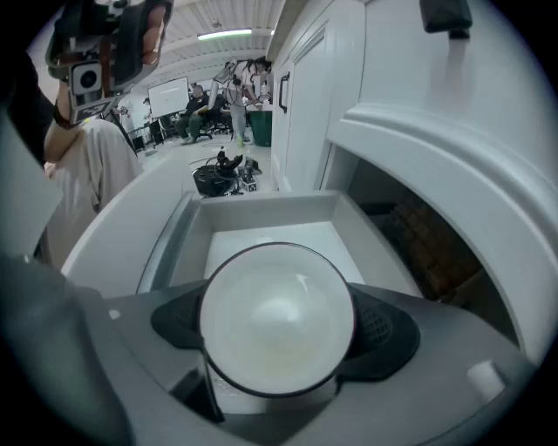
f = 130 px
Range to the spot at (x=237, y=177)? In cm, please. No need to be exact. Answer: 87cm
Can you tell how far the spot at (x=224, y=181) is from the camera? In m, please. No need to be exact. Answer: 0.81m
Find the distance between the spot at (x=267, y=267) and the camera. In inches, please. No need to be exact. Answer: 3in
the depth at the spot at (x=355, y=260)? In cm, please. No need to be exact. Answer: 19cm
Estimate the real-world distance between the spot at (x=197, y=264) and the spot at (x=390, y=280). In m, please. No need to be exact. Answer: 0.25m
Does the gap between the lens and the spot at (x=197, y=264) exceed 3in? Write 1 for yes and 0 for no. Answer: 1
